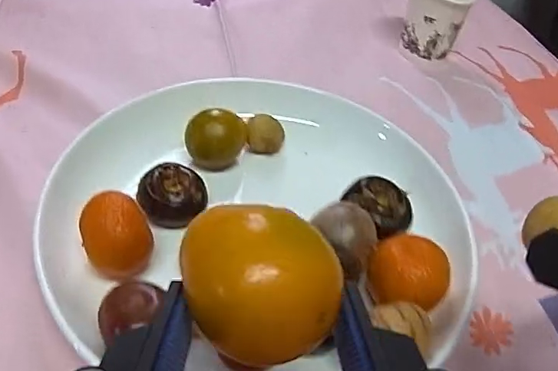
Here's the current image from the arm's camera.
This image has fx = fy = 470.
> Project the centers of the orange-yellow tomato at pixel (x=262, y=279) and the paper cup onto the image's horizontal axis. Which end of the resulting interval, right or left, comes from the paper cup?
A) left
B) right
B
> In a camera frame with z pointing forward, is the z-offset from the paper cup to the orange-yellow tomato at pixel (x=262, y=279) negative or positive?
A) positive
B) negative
B
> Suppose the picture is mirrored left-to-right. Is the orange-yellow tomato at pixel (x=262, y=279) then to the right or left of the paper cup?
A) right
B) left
A
